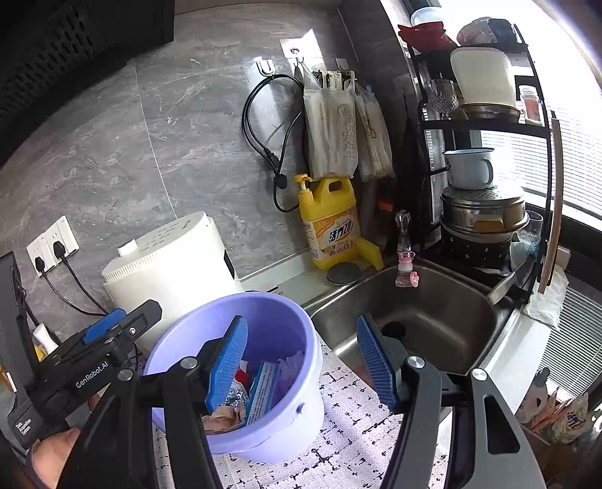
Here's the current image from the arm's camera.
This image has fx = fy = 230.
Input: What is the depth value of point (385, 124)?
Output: 48.9 centimetres or so.
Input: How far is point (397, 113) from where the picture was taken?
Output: I'd say 47.5 centimetres.
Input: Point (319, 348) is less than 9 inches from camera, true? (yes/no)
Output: Yes
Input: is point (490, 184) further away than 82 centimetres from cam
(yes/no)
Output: No
